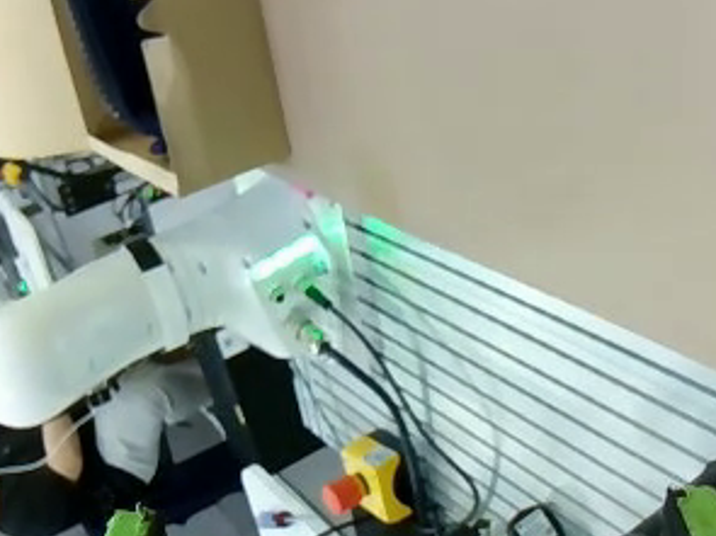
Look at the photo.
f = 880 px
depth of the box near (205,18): 542 millimetres
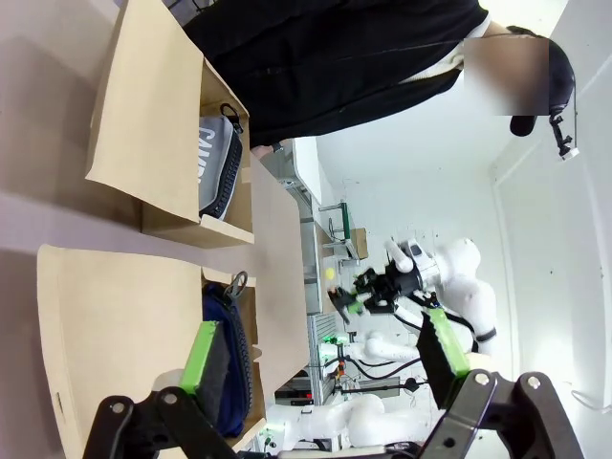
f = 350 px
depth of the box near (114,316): 259 millimetres
